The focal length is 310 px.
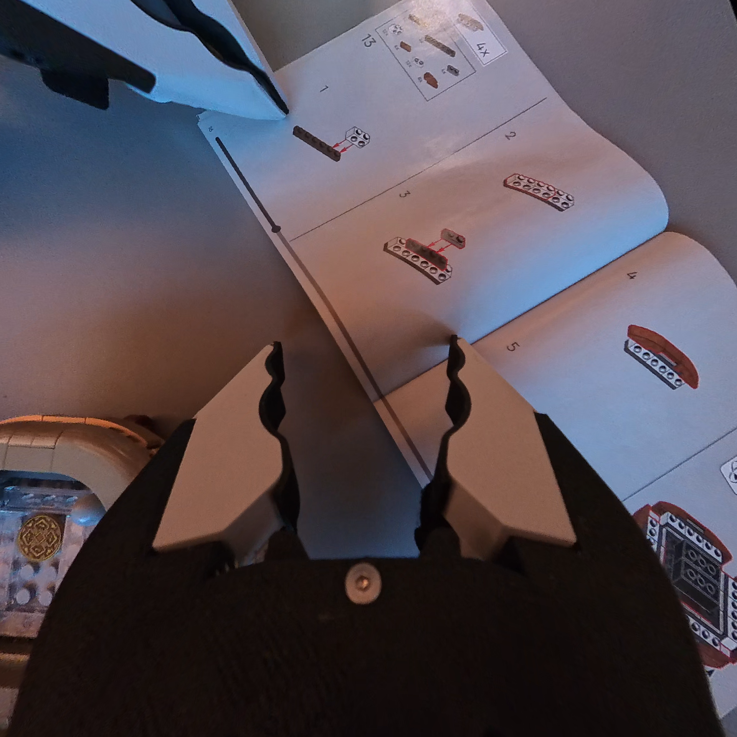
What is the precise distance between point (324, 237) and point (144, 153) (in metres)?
0.114

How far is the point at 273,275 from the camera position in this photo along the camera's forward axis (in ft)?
0.539

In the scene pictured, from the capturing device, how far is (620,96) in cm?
17.0

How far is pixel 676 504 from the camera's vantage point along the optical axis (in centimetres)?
14.6

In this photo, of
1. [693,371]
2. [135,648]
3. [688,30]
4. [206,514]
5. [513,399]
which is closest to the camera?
[135,648]

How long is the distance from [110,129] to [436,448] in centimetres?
25.2

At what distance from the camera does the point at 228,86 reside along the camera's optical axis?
0.144 meters

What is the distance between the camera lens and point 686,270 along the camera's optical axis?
0.510ft

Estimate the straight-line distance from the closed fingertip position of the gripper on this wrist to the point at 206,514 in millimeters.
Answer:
104

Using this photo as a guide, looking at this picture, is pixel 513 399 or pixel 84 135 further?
pixel 84 135

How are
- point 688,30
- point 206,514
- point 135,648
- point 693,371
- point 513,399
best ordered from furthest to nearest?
point 688,30
point 693,371
point 513,399
point 206,514
point 135,648

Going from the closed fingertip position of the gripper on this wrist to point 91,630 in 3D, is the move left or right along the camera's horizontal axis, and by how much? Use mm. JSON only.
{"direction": "left", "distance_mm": 42}

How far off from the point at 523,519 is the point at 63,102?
0.299 meters

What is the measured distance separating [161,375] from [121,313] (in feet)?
0.134

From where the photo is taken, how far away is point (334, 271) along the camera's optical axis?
0.531 ft

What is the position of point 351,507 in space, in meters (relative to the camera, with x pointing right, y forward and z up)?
(-0.008, 0.151, -0.068)

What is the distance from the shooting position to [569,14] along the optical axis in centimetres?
17.6

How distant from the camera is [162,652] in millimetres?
43

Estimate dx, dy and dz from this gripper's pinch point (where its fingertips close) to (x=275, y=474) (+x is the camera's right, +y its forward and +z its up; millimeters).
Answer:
(-20, -80, -38)

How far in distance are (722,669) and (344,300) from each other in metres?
0.242

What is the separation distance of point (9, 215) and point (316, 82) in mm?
186

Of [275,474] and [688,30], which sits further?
[688,30]

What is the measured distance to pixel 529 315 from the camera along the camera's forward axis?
0.519ft

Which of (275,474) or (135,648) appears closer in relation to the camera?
(135,648)

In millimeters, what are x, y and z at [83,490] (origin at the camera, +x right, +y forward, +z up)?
(-102, 111, -44)

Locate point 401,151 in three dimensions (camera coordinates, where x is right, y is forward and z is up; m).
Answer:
(0.018, 0.169, 0.119)

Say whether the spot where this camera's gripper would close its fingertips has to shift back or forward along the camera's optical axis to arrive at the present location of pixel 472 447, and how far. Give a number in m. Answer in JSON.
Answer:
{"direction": "back", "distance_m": 0.073}
